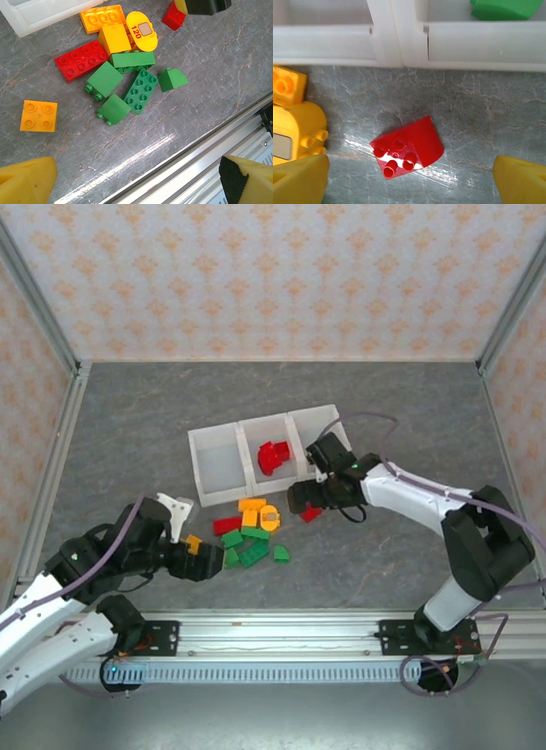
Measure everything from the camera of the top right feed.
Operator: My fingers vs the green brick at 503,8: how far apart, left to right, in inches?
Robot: right 2 inches
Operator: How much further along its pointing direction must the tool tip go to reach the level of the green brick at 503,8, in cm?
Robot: about 4 centimeters
